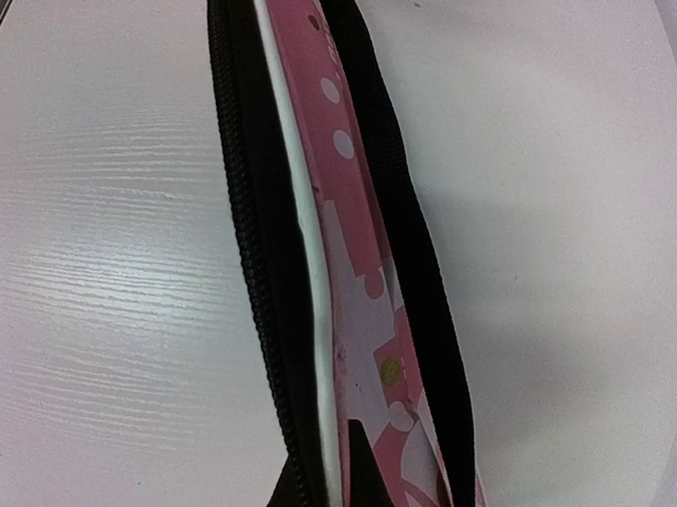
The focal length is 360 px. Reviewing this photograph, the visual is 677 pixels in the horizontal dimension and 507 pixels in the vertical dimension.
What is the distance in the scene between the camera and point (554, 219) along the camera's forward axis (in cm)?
22.1

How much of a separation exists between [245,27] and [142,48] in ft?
0.472

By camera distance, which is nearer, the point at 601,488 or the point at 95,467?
the point at 95,467

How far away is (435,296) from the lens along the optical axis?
20.5cm

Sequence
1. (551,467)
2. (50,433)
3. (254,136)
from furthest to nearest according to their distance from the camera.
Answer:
(551,467)
(50,433)
(254,136)

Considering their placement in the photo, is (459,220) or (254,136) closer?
(254,136)

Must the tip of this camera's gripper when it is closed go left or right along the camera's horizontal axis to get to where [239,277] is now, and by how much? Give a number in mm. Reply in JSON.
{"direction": "left", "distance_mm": 49}

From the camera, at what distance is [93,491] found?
172 mm

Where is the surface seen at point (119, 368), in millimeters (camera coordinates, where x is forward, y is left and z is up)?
(180, 123, -66)

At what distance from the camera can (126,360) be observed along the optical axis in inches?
7.11

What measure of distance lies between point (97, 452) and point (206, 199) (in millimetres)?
176

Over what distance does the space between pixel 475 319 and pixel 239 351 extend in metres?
0.141

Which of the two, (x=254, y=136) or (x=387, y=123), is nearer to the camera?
(x=254, y=136)

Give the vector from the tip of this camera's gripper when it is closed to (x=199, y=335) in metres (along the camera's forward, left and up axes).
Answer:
(0.094, 0.072, 0.008)

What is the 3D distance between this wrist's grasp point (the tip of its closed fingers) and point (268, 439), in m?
0.117

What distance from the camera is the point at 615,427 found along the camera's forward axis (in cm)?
22.8

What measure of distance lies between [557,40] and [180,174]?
0.313 m

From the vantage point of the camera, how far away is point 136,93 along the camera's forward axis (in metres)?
0.185

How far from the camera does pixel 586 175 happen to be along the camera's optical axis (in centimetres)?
22.8

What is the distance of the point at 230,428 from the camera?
0.616 ft

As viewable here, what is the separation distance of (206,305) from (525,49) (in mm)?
291

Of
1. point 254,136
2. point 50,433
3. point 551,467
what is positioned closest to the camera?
point 254,136

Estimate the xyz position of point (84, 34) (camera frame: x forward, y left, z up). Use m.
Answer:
(0.179, 0.171, 0.153)

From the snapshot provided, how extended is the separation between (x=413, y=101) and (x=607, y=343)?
0.239 metres

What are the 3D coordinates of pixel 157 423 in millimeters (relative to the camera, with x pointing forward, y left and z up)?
(181, 102, -99)

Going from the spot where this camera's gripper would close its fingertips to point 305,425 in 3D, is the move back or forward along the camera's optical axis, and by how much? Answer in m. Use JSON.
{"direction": "back", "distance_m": 0.021}

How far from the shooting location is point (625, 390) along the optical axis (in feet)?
0.755
